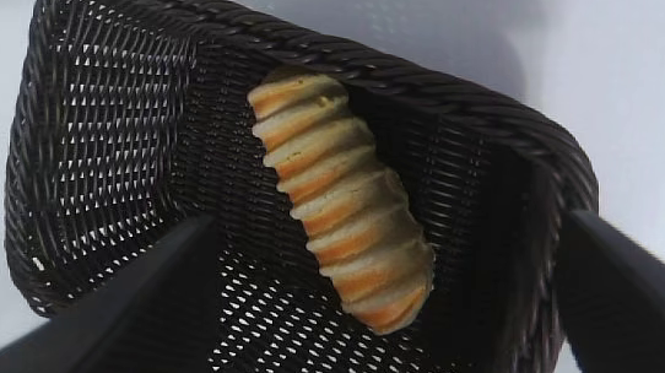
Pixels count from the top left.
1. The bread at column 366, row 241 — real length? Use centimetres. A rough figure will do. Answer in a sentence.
Lengthwise, the bread at column 366, row 241 comes in at around 15 cm.
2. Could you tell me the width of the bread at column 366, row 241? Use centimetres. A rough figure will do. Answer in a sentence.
To fit around the bread at column 366, row 241, the fingers should spread 6 cm.
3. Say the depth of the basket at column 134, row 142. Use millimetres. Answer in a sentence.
The basket at column 134, row 142 appears at a camera distance of 430 mm.
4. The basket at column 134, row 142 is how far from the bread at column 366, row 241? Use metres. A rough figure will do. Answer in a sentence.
The real-world distance between the bread at column 366, row 241 and the basket at column 134, row 142 is approximately 0.19 m.
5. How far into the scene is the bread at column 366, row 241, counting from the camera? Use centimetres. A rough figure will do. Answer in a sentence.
From where the picture was taken, the bread at column 366, row 241 is about 33 cm away.
